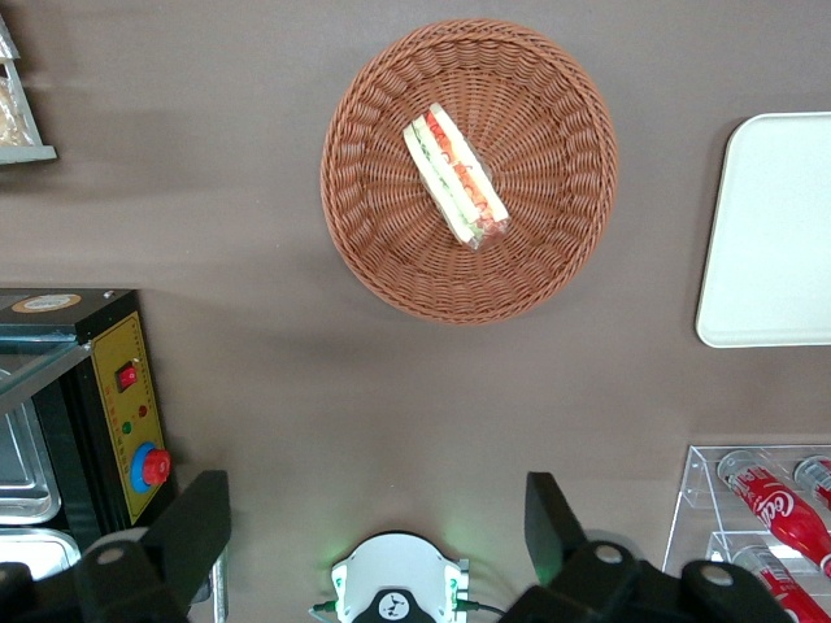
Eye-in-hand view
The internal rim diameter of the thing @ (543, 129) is 272 mm.
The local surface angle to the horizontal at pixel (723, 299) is 0°.
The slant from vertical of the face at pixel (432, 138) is 44°.
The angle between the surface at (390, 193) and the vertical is 87°.
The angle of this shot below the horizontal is 70°.
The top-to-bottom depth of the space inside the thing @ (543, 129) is 44 mm.
